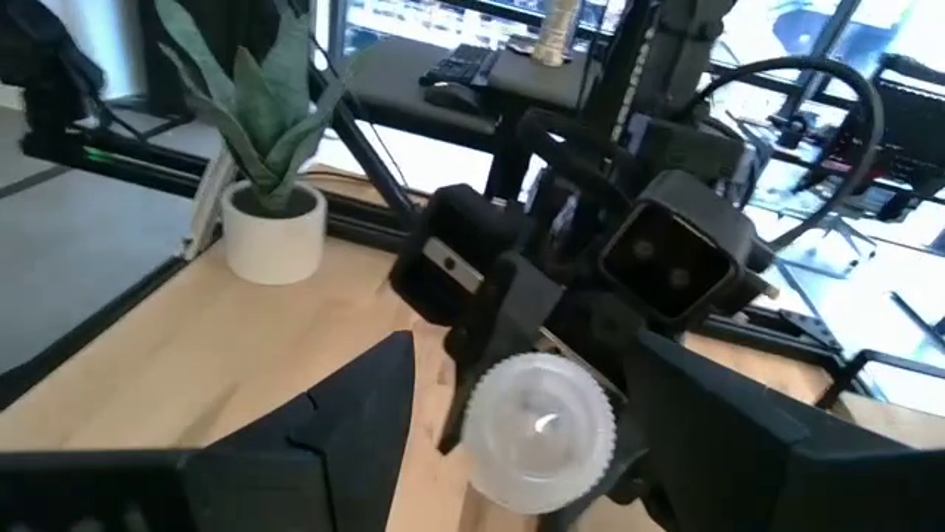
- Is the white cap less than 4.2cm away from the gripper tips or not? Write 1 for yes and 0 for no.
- 1
